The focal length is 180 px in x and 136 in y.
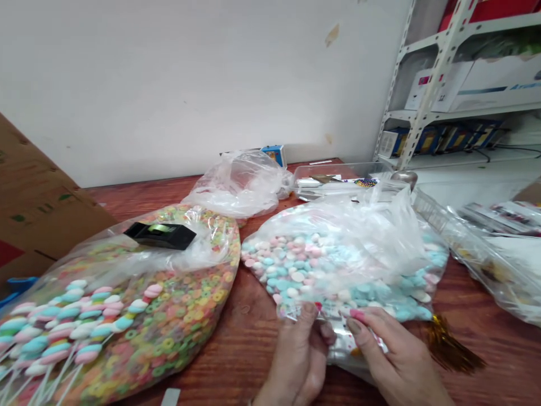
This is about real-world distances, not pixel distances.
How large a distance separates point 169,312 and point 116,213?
763 millimetres

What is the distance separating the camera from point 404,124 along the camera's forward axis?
3.057 ft

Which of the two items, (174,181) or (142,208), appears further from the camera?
(174,181)

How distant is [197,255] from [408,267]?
0.410 meters

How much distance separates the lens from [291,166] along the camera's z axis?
1137 mm

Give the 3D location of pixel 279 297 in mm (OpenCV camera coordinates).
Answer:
(21, 269, 382)

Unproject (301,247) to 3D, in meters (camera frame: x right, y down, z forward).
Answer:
(0.077, 0.144, 0.434)

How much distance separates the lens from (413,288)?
339mm

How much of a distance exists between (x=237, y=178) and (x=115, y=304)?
54.9 centimetres

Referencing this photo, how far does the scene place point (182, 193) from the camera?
97.5 cm

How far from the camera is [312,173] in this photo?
902 millimetres

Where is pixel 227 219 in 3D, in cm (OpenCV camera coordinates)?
(-12.8, 6.6, 53.7)

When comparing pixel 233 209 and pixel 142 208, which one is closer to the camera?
pixel 233 209

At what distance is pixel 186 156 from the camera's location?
1129 millimetres

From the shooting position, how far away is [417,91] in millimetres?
754

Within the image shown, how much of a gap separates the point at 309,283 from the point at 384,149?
1085mm

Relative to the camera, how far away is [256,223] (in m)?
0.670

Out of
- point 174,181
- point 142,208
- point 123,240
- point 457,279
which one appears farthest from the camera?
point 174,181

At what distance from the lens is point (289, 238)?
493mm

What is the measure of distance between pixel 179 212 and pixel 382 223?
1.897 feet

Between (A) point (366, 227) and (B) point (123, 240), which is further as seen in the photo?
(B) point (123, 240)

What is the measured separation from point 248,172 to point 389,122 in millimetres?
892

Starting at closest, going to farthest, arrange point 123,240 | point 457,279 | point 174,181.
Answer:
point 457,279, point 123,240, point 174,181
